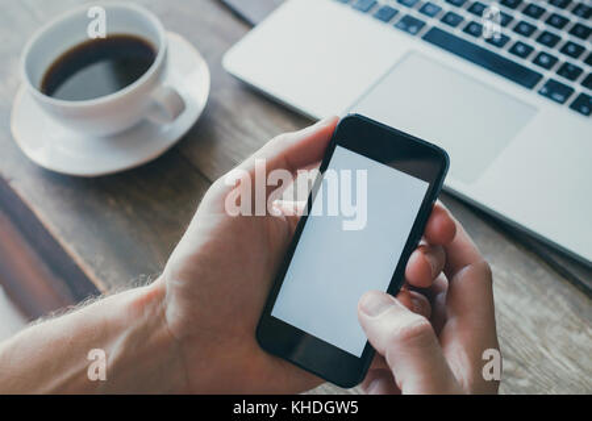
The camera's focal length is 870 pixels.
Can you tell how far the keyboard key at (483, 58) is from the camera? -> 53.3 cm
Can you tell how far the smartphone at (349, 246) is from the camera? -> 45.3 cm
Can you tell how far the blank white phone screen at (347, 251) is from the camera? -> 45.3 cm
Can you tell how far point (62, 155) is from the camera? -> 51.7 cm
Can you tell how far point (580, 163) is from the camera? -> 49.2 cm
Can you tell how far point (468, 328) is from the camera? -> 44.0 cm
